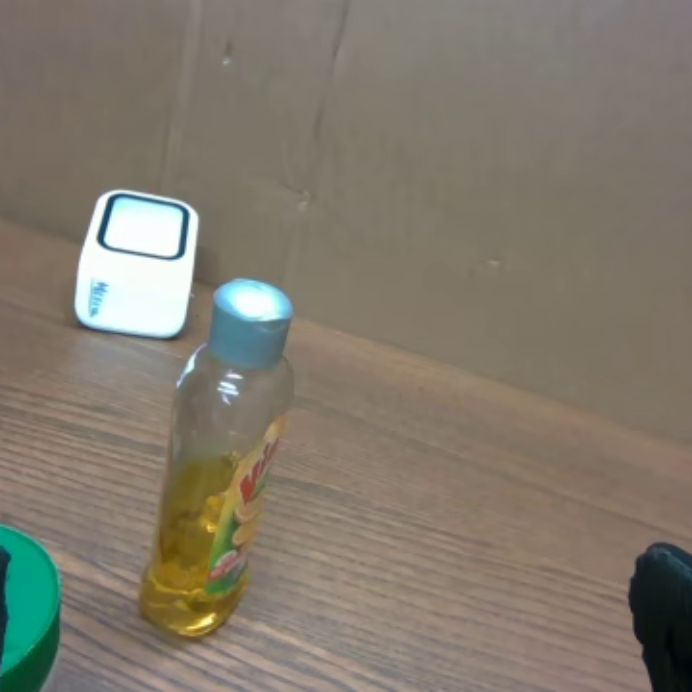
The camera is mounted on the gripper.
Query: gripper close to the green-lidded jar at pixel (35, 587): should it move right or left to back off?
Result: right
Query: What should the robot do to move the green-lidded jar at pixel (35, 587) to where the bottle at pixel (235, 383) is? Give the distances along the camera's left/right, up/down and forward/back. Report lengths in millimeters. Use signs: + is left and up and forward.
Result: (-56, +61, +45)
